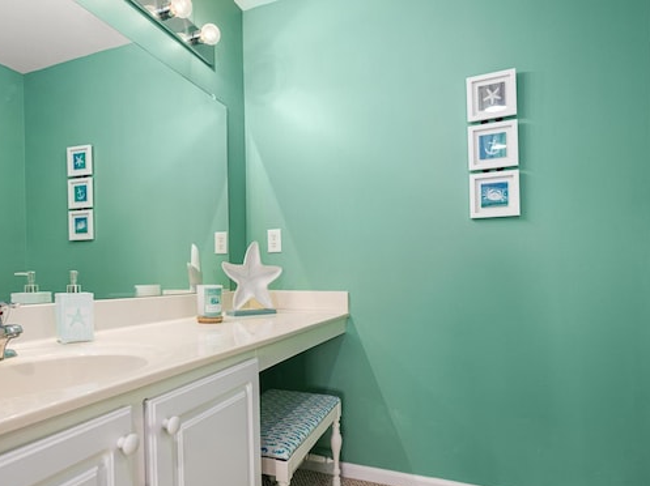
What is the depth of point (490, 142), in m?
1.526
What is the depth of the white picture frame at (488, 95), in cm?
153.0
